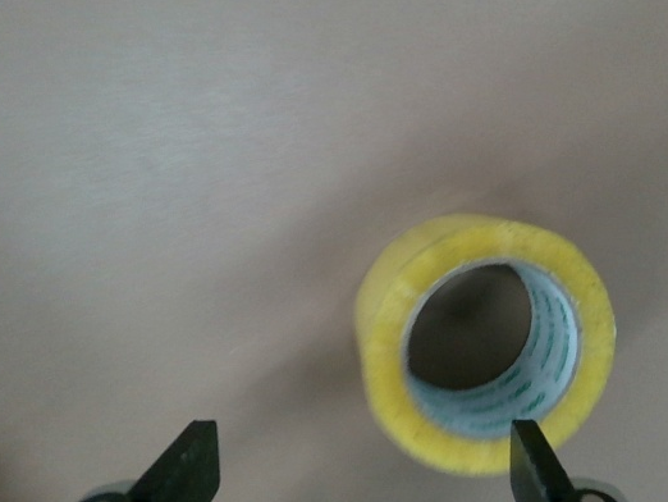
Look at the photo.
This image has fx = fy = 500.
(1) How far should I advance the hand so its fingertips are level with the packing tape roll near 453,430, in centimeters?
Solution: roughly 3.4cm
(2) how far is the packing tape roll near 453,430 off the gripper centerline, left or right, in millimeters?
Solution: 33mm to the right
